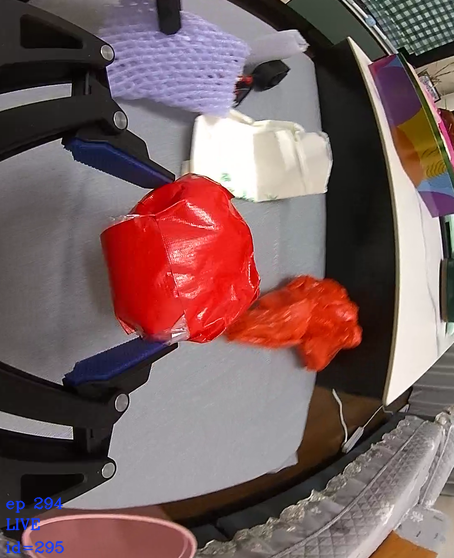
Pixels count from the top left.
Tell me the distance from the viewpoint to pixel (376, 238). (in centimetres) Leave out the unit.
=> 23.8
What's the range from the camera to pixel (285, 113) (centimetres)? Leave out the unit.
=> 27.2
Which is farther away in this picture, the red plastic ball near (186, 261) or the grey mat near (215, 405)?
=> grey mat
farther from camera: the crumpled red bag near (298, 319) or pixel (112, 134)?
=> crumpled red bag near (298, 319)
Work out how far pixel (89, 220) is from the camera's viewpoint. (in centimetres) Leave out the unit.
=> 15.7
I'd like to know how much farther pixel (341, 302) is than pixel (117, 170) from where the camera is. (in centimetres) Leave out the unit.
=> 12.9
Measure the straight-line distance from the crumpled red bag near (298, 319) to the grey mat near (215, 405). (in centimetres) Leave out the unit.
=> 10.7
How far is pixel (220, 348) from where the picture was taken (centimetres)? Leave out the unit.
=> 21.2
